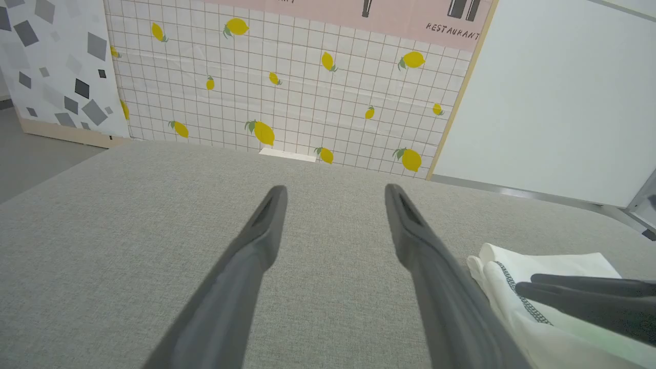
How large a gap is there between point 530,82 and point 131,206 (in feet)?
4.382

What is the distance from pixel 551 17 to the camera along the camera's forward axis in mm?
883

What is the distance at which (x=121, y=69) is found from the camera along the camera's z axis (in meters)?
0.919

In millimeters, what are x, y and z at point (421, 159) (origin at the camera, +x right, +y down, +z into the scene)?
(377, -67, 1007)

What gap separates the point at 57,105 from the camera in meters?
1.014

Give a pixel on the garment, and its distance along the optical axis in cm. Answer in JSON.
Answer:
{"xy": [553, 262], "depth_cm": 27.0}

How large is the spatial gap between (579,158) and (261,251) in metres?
1.599

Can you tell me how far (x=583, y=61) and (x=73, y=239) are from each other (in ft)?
5.066

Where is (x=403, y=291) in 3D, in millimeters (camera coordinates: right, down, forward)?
(79, 119, 257)

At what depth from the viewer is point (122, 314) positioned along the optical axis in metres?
0.201

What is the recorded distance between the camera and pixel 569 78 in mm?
974

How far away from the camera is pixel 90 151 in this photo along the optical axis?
3.475 ft

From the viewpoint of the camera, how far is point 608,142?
1.084 m

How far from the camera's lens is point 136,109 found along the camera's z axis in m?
1.001

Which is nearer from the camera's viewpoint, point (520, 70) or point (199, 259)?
point (199, 259)

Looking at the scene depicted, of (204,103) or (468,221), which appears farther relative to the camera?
(204,103)

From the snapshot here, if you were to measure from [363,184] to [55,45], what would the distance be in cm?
126.0

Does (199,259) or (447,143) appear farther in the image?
(447,143)
